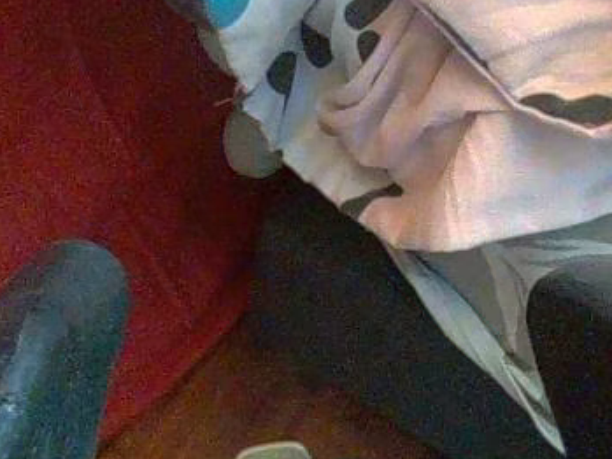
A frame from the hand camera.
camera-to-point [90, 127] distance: 387 mm
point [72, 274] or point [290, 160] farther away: Point [290, 160]
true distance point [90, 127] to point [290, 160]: 137 mm
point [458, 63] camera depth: 221 mm
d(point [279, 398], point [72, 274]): 536 mm
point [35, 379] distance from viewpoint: 67 mm
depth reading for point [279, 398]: 603 mm
